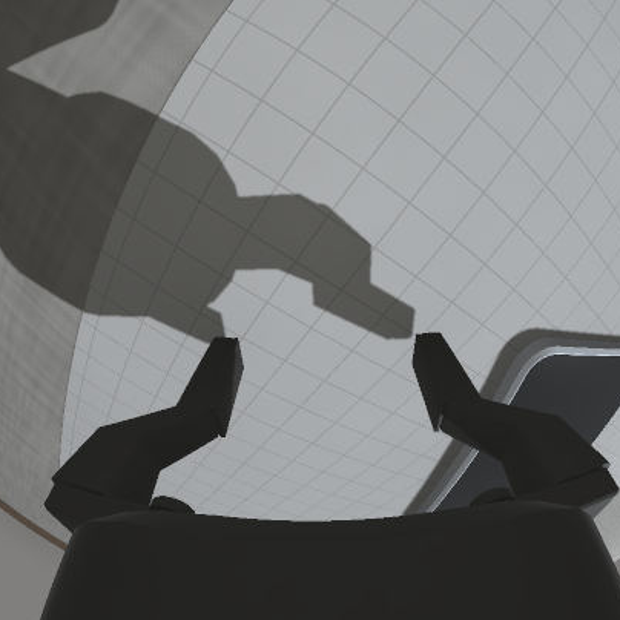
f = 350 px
Lining the jaws up with the phone at column 551, row 387 requires a translation of 7 centimeters right and 2 centimeters down.
For the jaws to reach the point at column 514, row 118, they need to travel 4 centimeters right, 6 centimeters up and 1 centimeter forward.
The distance separating the point at column 427, row 272 from the fingertips is 3 centimeters.
